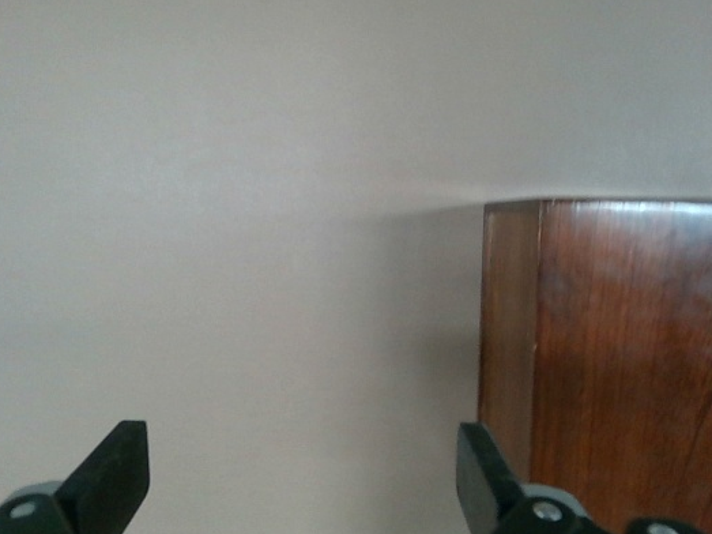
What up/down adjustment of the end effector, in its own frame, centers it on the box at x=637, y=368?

Down 0.046 m

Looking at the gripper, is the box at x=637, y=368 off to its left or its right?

Right

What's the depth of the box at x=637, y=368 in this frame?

About 0.395 m

